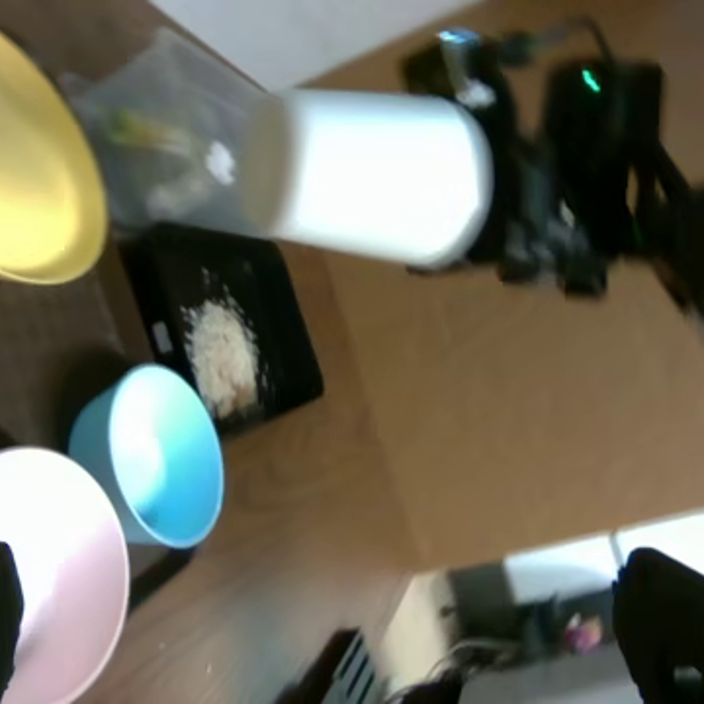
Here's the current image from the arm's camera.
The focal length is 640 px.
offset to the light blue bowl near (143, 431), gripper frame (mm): 127 to the left, 180 down and 315 forward
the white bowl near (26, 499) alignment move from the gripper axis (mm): 151 to the left and 140 down
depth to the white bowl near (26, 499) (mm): 327
